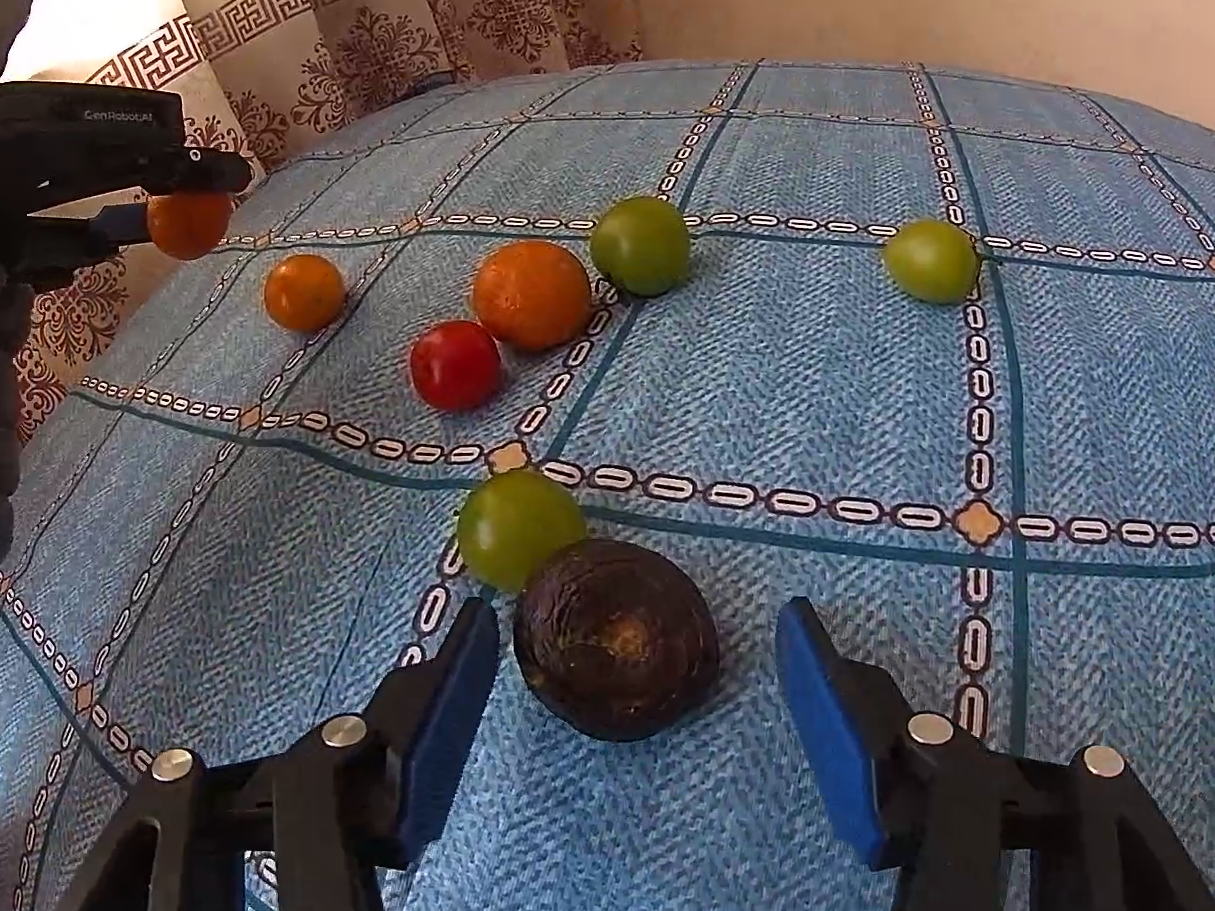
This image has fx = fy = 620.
What width must the gripper clear to close on the small red tomato? Answer in meters.
About 0.029 m.
What width must the gripper clear to close on the dark round fruit at (x=614, y=634)? Answer in meters.
About 0.038 m.
Give the 3D distance separating the small red tomato at (x=452, y=359) and the dark round fruit at (x=614, y=634). Answer in meters.
About 0.107 m.
Distance from camera: which is greater, the dark round fruit at (x=614, y=634) or the small red tomato?
The small red tomato.
